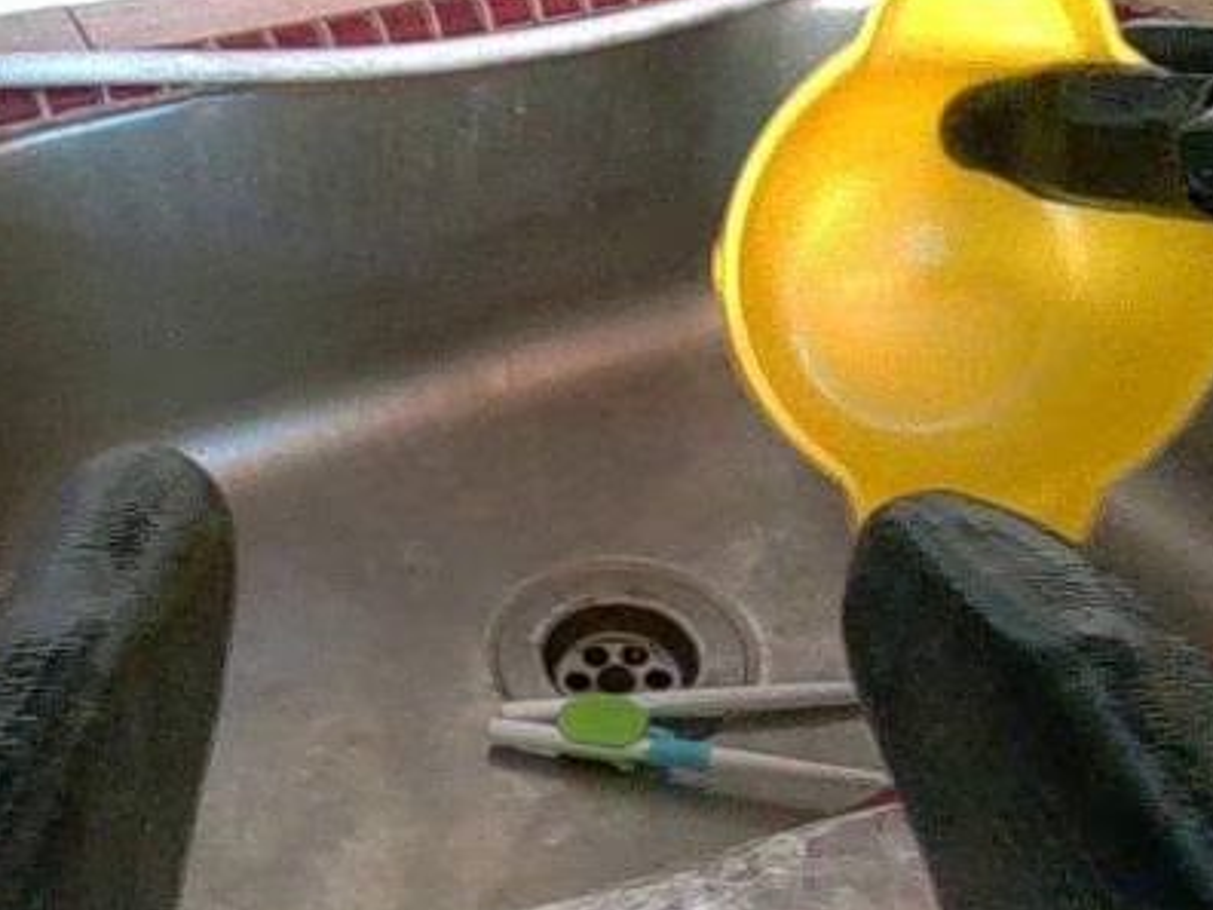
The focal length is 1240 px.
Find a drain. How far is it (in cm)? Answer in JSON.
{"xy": [614, 626], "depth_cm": 42.6}
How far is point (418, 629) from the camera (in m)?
0.425
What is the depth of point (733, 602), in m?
0.430
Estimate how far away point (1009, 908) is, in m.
0.077
